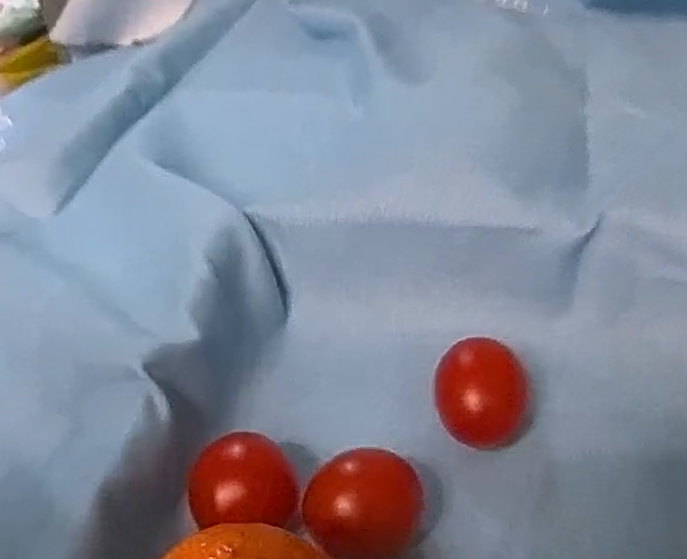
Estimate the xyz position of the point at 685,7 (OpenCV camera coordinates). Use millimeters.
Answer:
(225, -190, 355)

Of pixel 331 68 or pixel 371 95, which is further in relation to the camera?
pixel 331 68

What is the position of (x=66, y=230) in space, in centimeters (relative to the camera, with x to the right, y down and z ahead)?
(-11.9, -2.6, 26.5)

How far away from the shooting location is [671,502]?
0.475 feet

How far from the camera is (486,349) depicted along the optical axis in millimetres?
165

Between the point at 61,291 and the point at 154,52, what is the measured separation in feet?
0.697

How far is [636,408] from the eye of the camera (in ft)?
0.545

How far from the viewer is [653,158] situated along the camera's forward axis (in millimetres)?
226

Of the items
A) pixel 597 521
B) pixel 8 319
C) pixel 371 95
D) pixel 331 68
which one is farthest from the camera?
pixel 331 68

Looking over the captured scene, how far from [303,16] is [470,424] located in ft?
0.952

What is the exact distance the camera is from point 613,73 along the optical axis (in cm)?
29.7

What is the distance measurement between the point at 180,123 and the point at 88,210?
0.255 ft

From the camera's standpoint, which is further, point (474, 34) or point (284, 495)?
point (474, 34)

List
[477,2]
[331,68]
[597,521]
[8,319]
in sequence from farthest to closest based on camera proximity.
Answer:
[477,2] → [331,68] → [8,319] → [597,521]

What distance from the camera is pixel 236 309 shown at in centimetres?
19.3

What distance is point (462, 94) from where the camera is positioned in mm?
236

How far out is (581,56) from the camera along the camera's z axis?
12.49 inches

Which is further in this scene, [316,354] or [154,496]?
[316,354]

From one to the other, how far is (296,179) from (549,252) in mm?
97

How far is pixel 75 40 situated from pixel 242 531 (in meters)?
0.507

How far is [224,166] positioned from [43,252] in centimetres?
8.5

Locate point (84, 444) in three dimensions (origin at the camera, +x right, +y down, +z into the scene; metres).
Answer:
(-0.069, 0.042, 0.157)

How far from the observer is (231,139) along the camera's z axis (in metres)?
0.299
